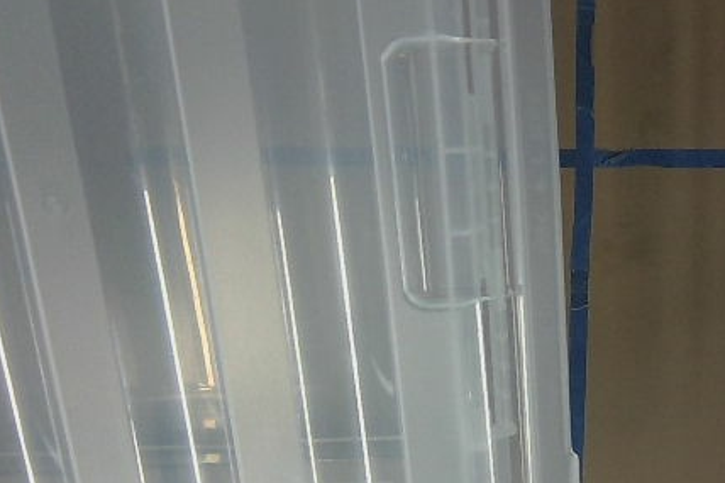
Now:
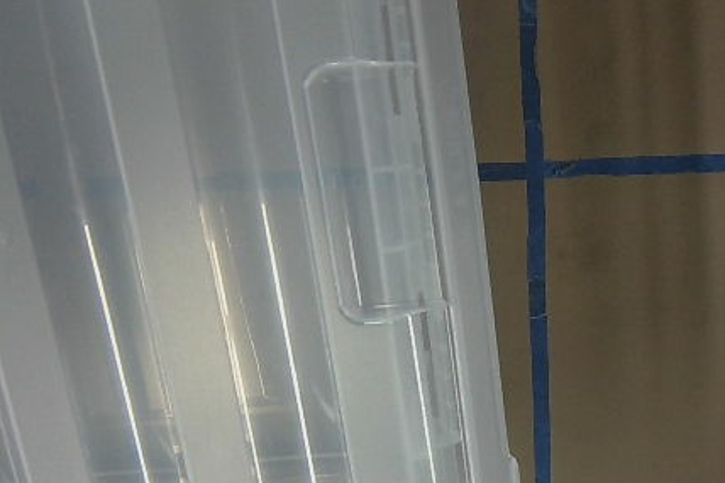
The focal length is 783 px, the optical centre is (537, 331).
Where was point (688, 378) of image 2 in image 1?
out of view
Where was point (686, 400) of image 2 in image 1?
[724, 400]
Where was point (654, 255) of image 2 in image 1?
[701, 250]
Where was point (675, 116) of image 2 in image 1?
out of view
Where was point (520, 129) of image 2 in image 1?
[571, 116]
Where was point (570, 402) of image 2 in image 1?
[606, 396]
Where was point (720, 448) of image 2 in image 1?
out of view
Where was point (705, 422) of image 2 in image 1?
out of view
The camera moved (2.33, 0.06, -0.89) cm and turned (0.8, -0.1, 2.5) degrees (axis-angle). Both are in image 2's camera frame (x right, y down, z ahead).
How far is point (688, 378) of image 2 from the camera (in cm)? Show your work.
Match in image 1: out of view, so can't triangulate
Estimated depth ≈ 47.0 cm
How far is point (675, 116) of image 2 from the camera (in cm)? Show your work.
Match in image 1: out of view, so can't triangulate
Estimated depth ≈ 43.3 cm
